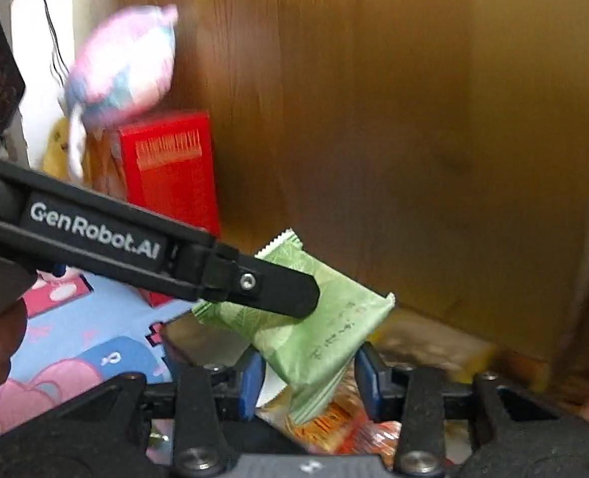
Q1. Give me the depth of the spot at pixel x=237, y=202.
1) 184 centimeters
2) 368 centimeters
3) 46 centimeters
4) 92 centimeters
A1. 3) 46 centimeters

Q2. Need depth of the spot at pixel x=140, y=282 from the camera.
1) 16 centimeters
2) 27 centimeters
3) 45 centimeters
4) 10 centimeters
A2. 4) 10 centimeters

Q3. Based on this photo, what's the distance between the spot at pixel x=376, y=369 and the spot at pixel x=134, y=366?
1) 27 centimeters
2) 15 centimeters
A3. 1) 27 centimeters

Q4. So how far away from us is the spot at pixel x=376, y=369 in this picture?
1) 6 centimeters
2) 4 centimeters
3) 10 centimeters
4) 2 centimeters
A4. 3) 10 centimeters

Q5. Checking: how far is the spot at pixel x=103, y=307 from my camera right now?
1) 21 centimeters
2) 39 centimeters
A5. 2) 39 centimeters

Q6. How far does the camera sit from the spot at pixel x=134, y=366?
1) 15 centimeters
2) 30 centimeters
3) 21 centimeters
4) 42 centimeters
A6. 2) 30 centimeters

